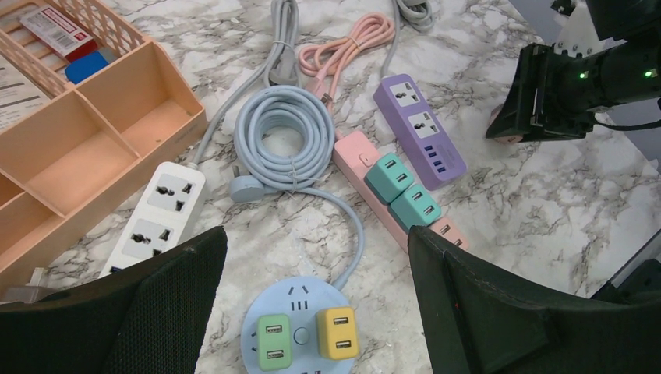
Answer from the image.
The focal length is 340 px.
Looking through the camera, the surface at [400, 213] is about 0.355 m away.
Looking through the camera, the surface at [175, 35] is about 0.430 m away.
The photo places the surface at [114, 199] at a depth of 0.323 m.
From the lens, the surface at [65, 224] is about 0.286 m away.
